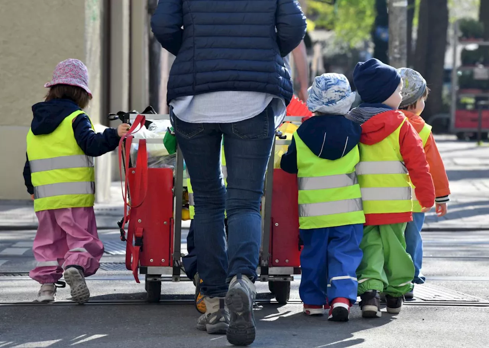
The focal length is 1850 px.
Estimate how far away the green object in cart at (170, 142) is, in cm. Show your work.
Opposite edges: (167, 128), (173, 153)
Actual size ≈ 14.4 cm
Apparent size = √((173 − 167)² + (153 − 128)²) = 26 px
Depth = focal length × actual size ÷ apparent size = 1850 × 14.4 ÷ 26 = 1024.6 cm
